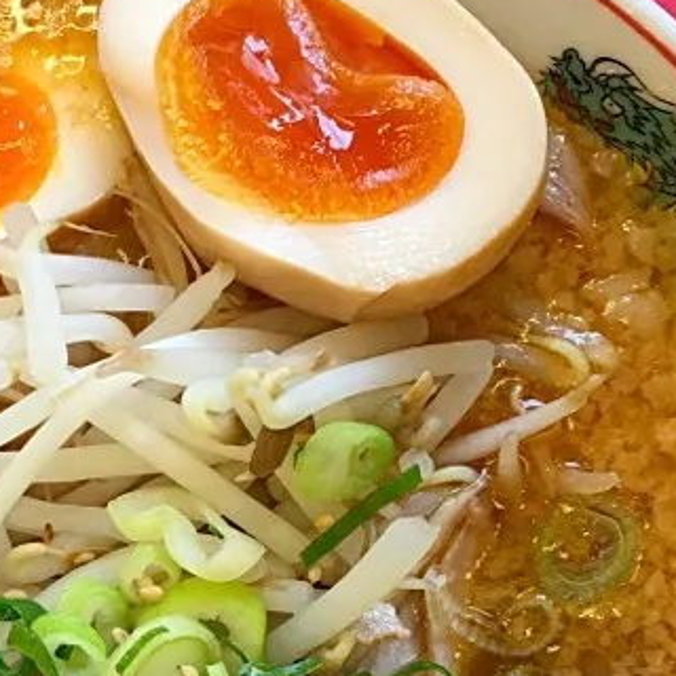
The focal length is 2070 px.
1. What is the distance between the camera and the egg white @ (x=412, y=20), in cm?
It's about 24.0cm away.
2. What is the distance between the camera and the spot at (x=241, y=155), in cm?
It's about 24.3cm away.
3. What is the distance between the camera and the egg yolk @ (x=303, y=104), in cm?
It's about 24.3cm away.
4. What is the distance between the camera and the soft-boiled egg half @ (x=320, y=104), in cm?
It's about 24.3cm away.
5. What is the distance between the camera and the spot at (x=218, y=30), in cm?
It's about 24.3cm away.
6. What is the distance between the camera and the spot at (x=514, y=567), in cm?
It's about 25.4cm away.
